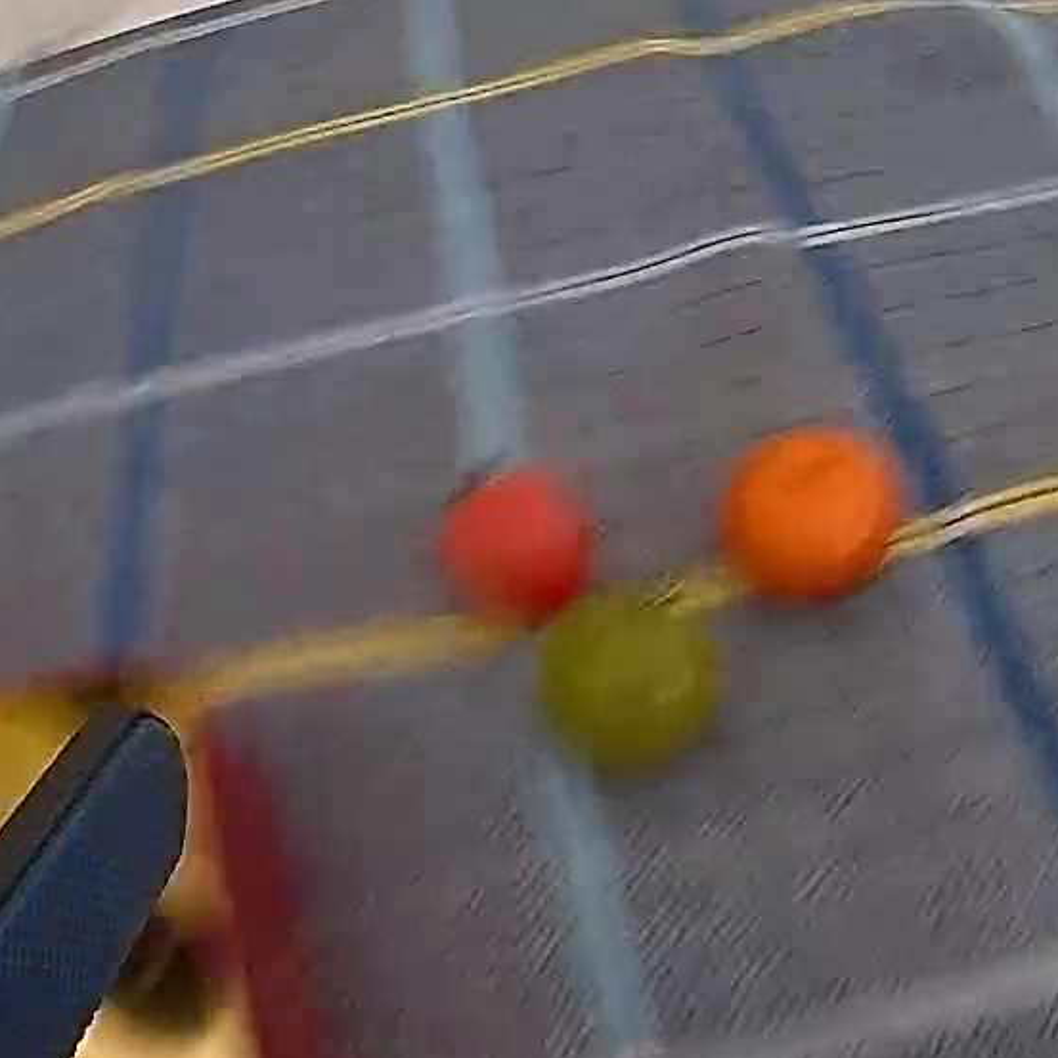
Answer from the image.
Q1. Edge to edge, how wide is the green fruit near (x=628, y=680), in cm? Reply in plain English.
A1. The width across the green fruit near (x=628, y=680) works out to 3.7 cm.

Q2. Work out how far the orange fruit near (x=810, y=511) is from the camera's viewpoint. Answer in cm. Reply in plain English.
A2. Measured from the camera, the orange fruit near (x=810, y=511) is 25.0 cm away.

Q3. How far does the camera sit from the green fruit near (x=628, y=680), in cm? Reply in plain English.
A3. The green fruit near (x=628, y=680) appears at a camera distance of 22.5 cm.

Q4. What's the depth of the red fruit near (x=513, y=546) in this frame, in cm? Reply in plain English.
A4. In this image, the depth of the red fruit near (x=513, y=546) is roughly 25.4 cm.

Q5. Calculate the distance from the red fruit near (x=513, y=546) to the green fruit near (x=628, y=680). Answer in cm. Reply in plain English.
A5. distance from the red fruit near (x=513, y=546) to the green fruit near (x=628, y=680) is roughly 4.5 cm

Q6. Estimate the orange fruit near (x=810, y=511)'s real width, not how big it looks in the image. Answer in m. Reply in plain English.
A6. Side to side, the width of the orange fruit near (x=810, y=511) is about 0.043 m.

